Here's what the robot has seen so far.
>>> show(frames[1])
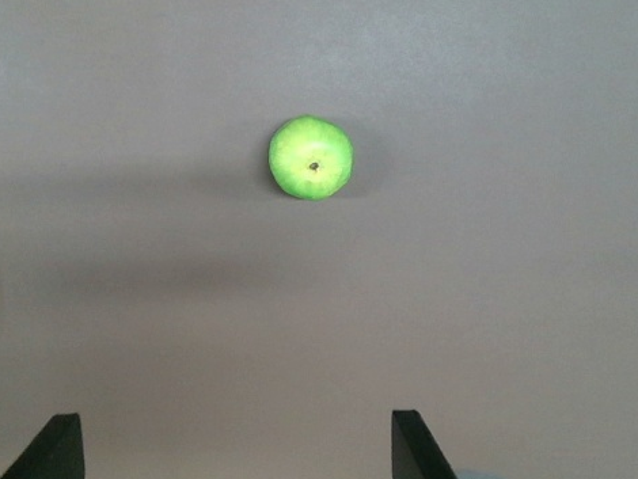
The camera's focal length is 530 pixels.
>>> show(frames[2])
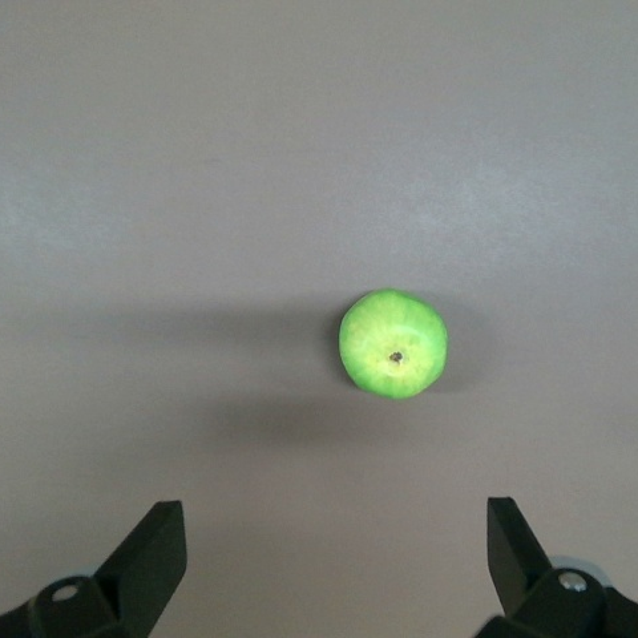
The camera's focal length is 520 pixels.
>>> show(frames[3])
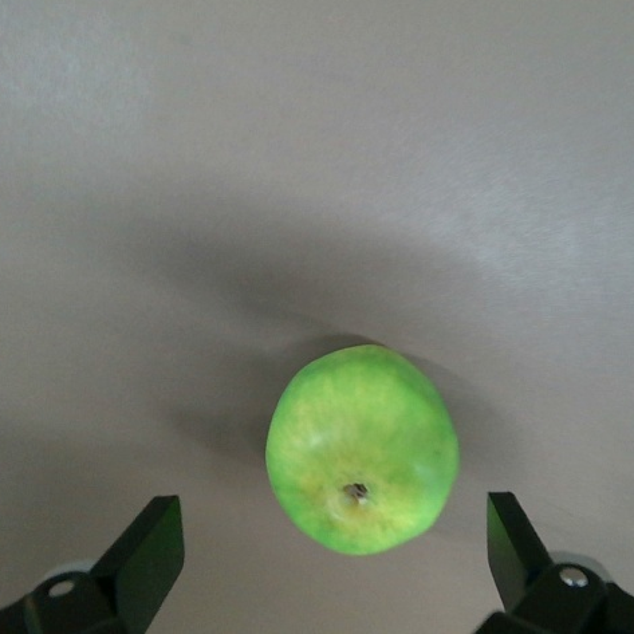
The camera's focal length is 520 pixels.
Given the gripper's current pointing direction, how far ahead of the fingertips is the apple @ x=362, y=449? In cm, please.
About 1.9 cm, forward only.
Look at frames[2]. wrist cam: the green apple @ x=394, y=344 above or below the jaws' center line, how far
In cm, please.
Move 2.3 cm up.
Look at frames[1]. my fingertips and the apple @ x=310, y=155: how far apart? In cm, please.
The apple @ x=310, y=155 is 32.5 cm away.
